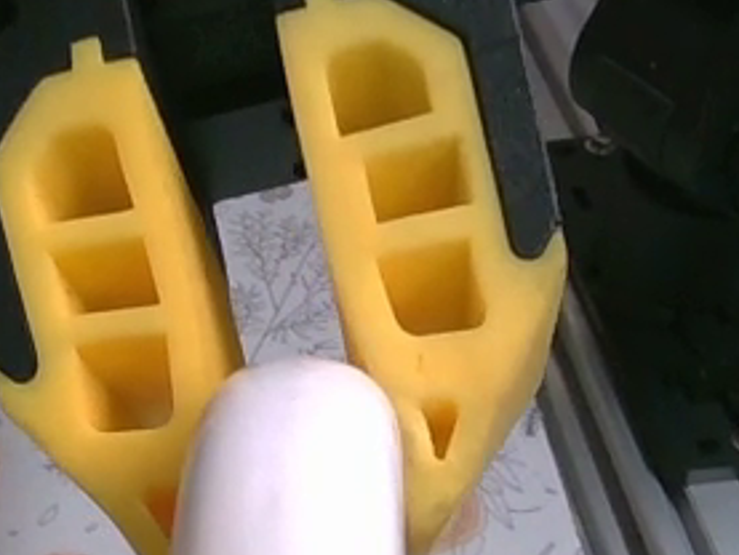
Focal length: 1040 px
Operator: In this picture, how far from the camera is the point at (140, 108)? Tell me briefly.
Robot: The point at (140, 108) sits about 4.6 inches away.
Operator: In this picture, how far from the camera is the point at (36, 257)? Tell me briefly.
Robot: The point at (36, 257) sits about 4.5 inches away.
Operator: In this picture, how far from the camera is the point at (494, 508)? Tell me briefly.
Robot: The point at (494, 508) sits about 15.3 inches away.
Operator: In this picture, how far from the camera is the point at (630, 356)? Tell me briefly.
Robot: The point at (630, 356) sits about 17.1 inches away.
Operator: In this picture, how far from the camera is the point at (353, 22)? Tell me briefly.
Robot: The point at (353, 22) sits about 4.7 inches away.
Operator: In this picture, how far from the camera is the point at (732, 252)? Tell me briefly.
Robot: The point at (732, 252) sits about 16.8 inches away.
